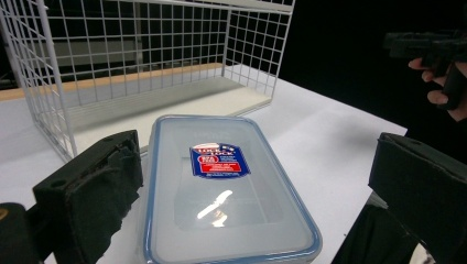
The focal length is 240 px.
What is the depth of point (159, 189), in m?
0.19
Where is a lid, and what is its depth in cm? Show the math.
Position in the image: (220, 186)
Endpoints: (148, 189), (295, 189)
Size in the image = 295 - 148 = 147 px
Physical size: about 12.3 cm
Depth = focal length * physical size / size in the image = 240 * 12.3 / 147 = 20.1 cm
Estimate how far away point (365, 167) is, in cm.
37.3
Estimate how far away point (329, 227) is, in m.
0.26
